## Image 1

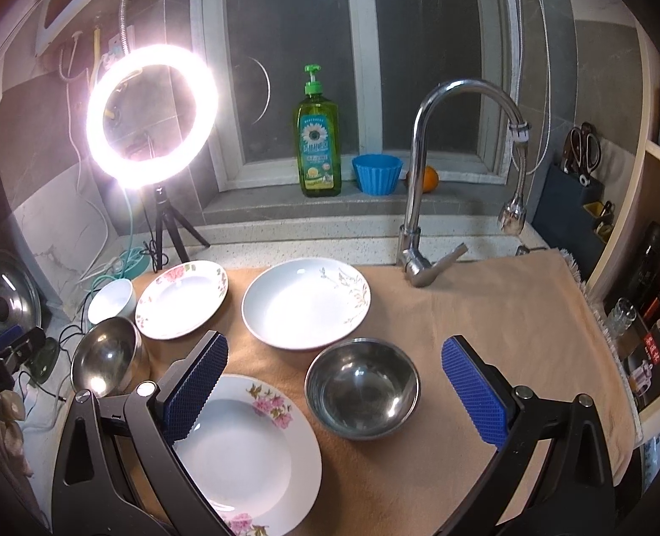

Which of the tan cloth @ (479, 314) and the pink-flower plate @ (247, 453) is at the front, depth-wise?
the pink-flower plate

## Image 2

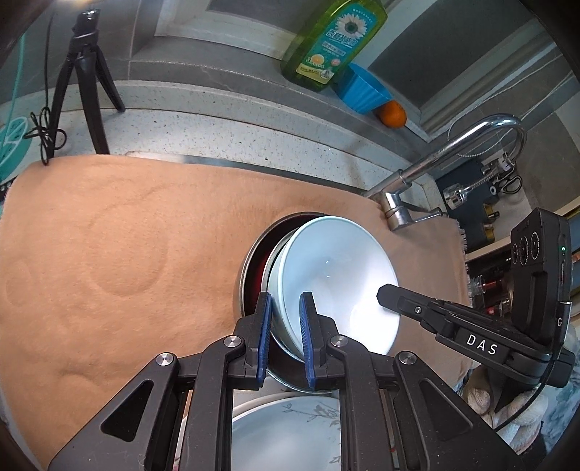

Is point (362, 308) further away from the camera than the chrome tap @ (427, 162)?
nope

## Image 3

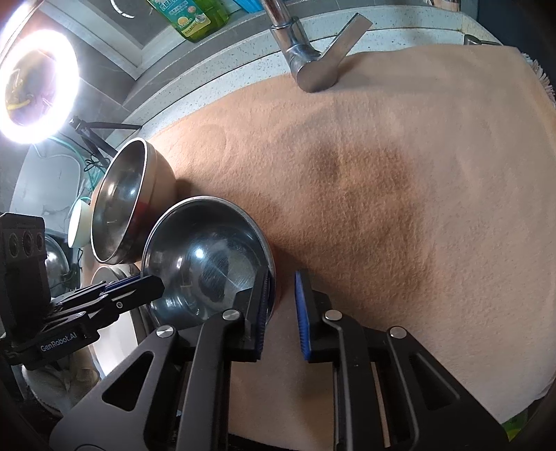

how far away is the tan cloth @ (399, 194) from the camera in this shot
14.2 cm

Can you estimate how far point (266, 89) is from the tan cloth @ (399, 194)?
19.3 cm

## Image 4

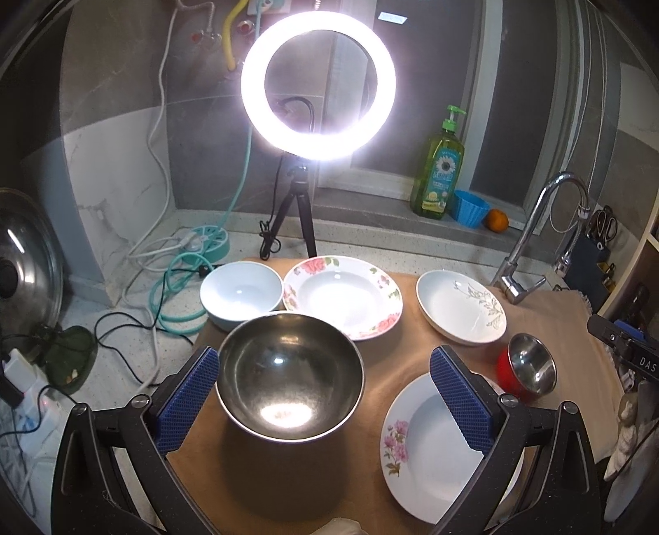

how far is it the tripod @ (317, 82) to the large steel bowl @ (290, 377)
50.1 cm

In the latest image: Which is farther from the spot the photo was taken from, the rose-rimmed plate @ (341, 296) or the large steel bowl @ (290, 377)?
the rose-rimmed plate

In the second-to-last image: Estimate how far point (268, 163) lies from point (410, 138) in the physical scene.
13.1 cm

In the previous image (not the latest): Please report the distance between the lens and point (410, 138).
14.5 cm

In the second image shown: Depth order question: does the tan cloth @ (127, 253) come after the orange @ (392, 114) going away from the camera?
nope

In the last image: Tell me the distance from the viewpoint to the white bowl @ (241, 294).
34.3 cm

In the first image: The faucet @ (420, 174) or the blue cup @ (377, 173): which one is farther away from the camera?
the blue cup

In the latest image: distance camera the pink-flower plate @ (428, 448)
19.9 cm

